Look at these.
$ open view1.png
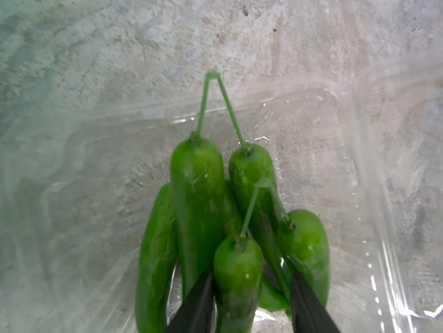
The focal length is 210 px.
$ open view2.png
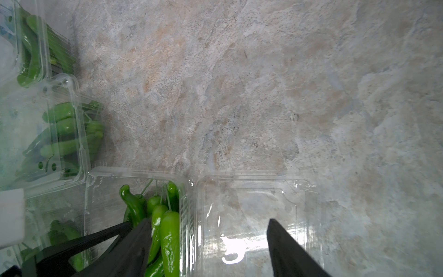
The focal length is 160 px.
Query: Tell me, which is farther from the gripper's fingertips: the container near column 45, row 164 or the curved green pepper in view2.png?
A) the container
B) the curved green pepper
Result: A) the container
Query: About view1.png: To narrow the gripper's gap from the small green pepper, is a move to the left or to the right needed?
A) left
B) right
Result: A) left
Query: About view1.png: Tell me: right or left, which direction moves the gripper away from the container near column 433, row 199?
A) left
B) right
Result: A) left
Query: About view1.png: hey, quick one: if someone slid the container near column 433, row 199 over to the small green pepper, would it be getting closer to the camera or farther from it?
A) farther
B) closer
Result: B) closer
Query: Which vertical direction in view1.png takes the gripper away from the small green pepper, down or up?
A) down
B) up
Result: A) down
